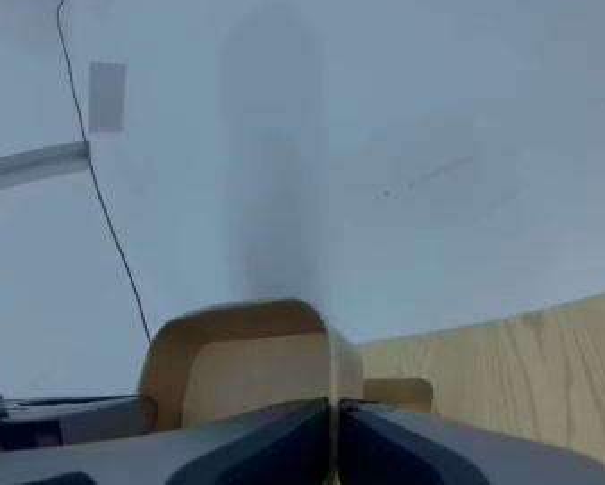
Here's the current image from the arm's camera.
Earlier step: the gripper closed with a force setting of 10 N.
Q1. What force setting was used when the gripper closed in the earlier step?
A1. 10 N

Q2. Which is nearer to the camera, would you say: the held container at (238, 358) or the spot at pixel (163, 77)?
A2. the held container at (238, 358)

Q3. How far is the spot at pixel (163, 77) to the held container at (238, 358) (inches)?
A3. 26.5 inches

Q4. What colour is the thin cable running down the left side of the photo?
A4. The cable is dark grey or black.

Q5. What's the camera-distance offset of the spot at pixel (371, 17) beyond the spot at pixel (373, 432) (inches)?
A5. 9.7 inches

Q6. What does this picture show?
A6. A gripper's dark-tipped fingers pinch the wall of an open container, with a pale surface, a thin dark cable and a wood-grain area in view.

